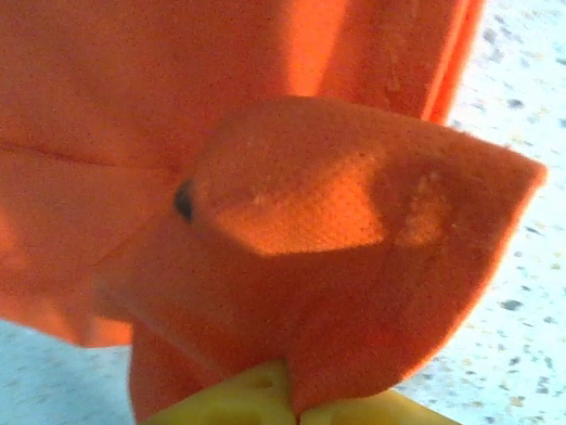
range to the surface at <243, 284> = 3.8 inches.
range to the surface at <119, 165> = 6.9 inches.
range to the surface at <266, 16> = 5.6 inches.
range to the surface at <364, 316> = 3.1 inches.
